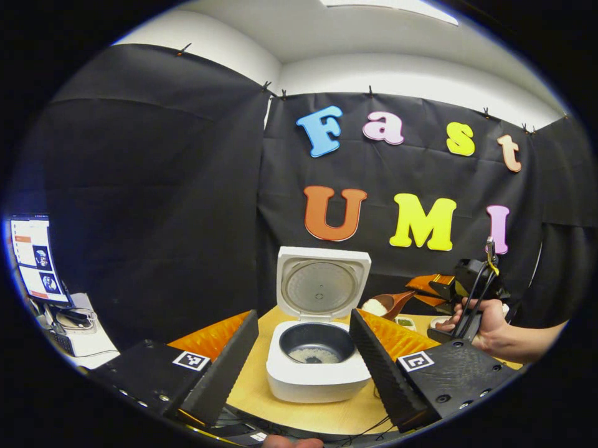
Q1. From where this photo was taken, how far away is the point at (262, 125)?
A: 67.1 centimeters
B: 110.3 centimeters
C: 40.8 centimeters
A1. B

Q2. Say the depth of the point at (473, 206).
A: 76.6 centimeters
B: 53.8 centimeters
A2. A

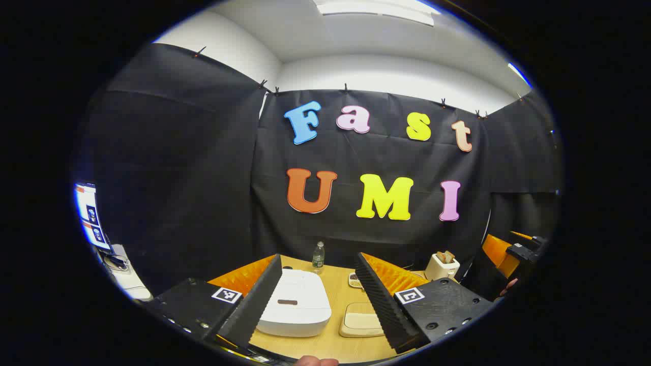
Q3. From where this photo was taken, how far away is the wooden table at (335, 293)?
A: 61.0 centimeters
B: 111.2 centimeters
A3. A

Q4. Say the depth of the point at (236, 108).
A: 88.6 centimeters
B: 189.6 centimeters
C: 41.4 centimeters
A4. A

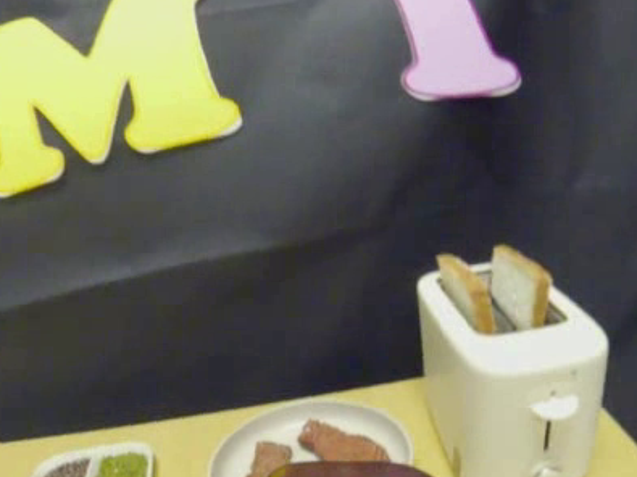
Q5. From where this photo was taken, how far away is the point at (371, 347)?
A: 71.3 centimeters
B: 110.3 centimeters
A5. A

Q6. Say the depth of the point at (295, 103).
A: 67.1 centimeters
B: 141.0 centimeters
C: 46.3 centimeters
D: 97.3 centimeters
A6. A

